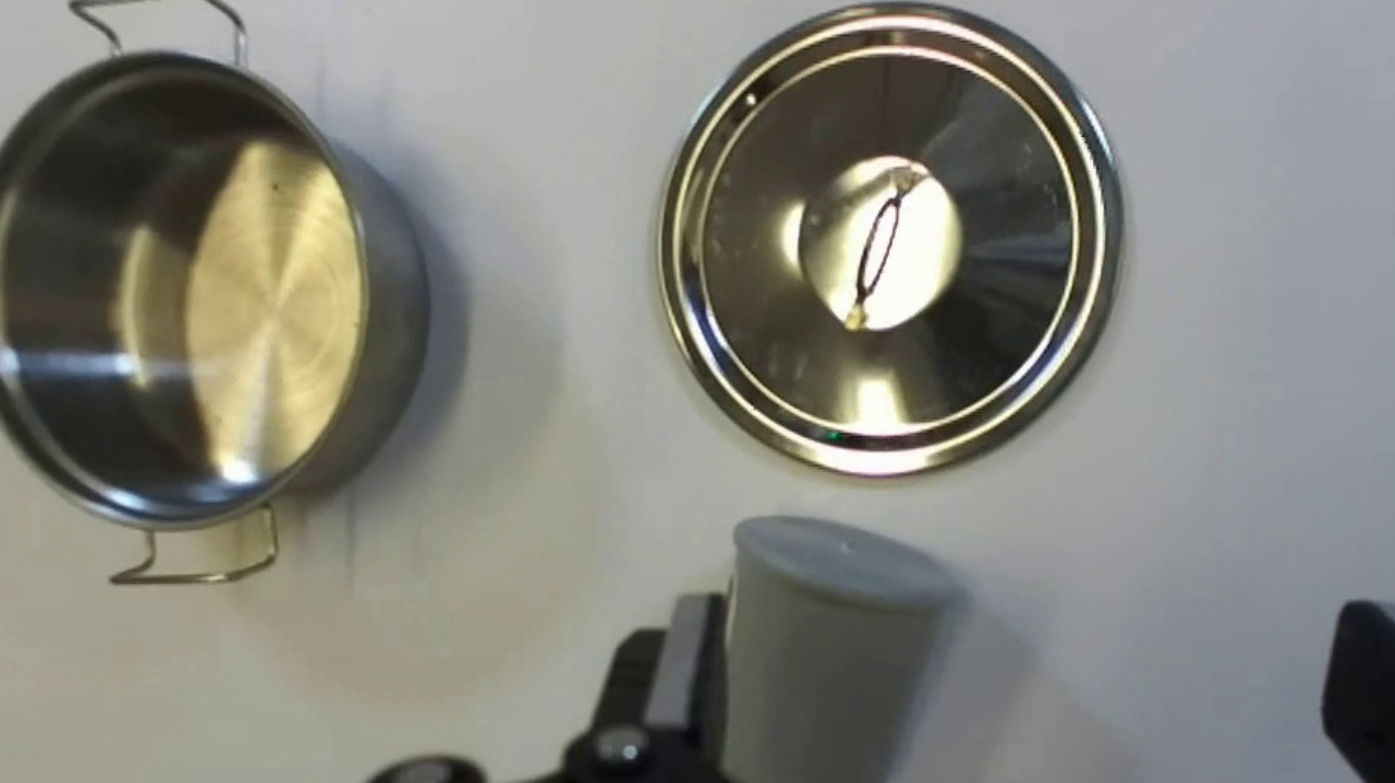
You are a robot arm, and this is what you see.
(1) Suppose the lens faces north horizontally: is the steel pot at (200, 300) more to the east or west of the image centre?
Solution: west
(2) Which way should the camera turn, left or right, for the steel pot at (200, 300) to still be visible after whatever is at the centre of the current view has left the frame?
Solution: left
